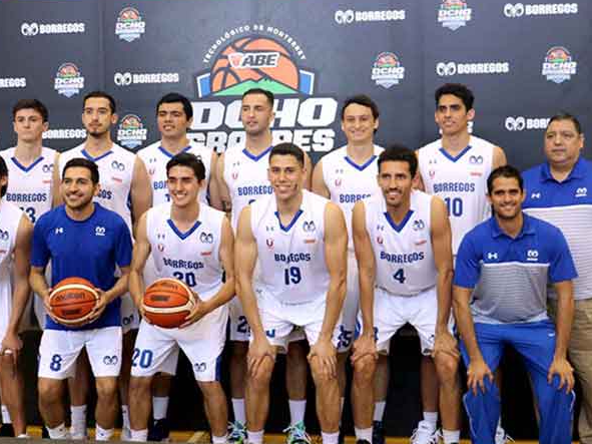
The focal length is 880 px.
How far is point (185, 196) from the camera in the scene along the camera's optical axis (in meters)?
4.32

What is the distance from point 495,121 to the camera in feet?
17.7

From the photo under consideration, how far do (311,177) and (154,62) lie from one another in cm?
145

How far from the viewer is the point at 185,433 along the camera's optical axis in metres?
5.26

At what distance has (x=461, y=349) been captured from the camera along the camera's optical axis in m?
4.28

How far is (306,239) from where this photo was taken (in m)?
4.32

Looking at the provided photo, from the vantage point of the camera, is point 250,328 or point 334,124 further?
point 334,124

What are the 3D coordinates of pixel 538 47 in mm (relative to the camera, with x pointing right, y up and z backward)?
(1452, 1044, -5305)

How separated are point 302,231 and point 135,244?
2.83 feet

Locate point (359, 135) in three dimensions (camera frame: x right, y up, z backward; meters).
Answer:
(0.34, 0.46, -4.71)

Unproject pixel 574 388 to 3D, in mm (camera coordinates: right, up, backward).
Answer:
(1497, -894, -4801)

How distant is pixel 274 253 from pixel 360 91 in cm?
156

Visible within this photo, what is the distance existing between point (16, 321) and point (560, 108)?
332 cm

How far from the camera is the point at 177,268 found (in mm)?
4449

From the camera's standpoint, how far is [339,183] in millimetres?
4797

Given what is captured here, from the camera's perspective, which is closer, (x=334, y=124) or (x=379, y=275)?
(x=379, y=275)

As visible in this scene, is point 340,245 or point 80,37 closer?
point 340,245

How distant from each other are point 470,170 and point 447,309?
32.2 inches

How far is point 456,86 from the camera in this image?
4565 millimetres

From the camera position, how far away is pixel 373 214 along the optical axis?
14.3 feet

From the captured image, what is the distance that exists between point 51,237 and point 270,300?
1152 millimetres
